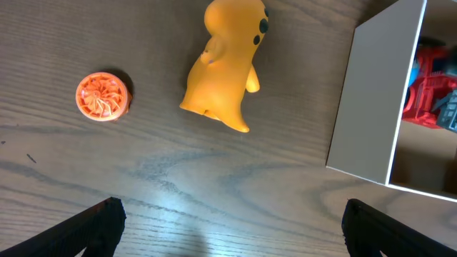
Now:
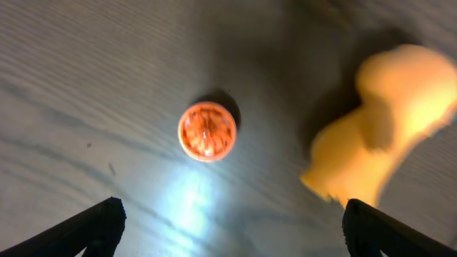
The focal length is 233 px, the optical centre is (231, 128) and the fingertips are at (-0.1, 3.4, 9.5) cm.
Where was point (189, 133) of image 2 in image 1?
[86, 100]
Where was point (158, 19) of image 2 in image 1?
[40, 21]
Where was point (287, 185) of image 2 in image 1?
[186, 126]
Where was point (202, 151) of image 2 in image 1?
[101, 112]
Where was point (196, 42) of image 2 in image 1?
[78, 33]
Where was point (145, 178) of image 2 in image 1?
[64, 158]
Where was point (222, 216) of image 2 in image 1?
[144, 170]
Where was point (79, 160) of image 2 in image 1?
out of view
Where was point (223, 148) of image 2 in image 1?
[118, 104]
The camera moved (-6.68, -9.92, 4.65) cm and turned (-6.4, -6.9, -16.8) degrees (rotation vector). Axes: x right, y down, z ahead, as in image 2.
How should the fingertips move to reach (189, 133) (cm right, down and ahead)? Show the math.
Same point in image 1: (86, 100)
Lens distortion: small
Corrected for the turn = (86, 100) rotated by (6.4, 6.9, 16.8) degrees = (136, 40)
Disparity in y = 40 - 133 = -93 px
Pixels from centre = 40 - 128 = -88 px
Depth = (focal length * move down - pixels from centre * move ahead) / disparity = (233 * (-9.92) - (-88) * 4.65) / (-93) = (-2311.36 - (-409.2)) / (-93) = -1902.16 / (-93) = 20.5 cm
Right of the camera = (x - centre x) * depth / focal length = (189 - 231) * 20.5 / 233 = -3.7 cm
Down from the camera = (y - centre y) * depth / focal length = (133 - 128) * 20.5 / 233 = 0.4 cm
Offset = (right, down, depth) - fingertips = (-3.7, 0.4, 20.5) - (-0.1, 3.4, 9.5) = (-3.6, -3.0, 11.0) cm
Between the fingers? no
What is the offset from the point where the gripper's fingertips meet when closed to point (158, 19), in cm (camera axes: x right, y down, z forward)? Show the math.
Same point in image 1: (40, 21)
Lens distortion: small
Corrected for the turn = (40, 21) rotated by (6.4, 6.9, 16.8) degrees = (112, -49)
Disparity in y = -49 - 19 = -68 px
Pixels from centre = -49 - 128 = -177 px
Depth = (focal length * move down - pixels from centre * move ahead) / disparity = (233 * (-9.92) - (-177) * 4.65) / (-68) = (-2311.36 - (-823.05)) / (-68) = -1488.31 / (-68) = 21.9 cm
Right of the camera: about -6.9 cm
Down from the camera: about -10.4 cm
Offset = (right, down, depth) - fingertips = (-6.9, -10.4, 21.9) - (-0.1, 3.4, 9.5) = (-6.8, -13.8, 12.4) cm
Between the fingers? no
